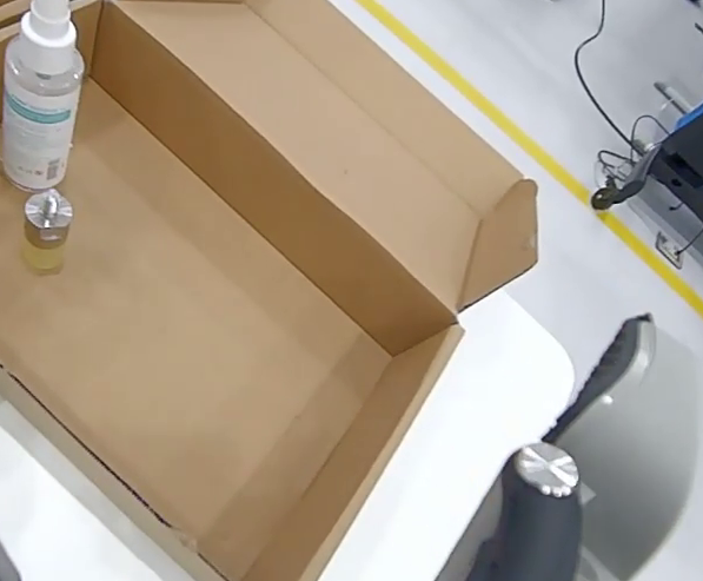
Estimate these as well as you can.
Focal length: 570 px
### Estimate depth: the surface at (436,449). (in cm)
41.7

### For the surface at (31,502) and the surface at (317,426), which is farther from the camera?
surface at (317,426)

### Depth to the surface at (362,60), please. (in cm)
55.8

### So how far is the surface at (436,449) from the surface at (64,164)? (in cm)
32.2

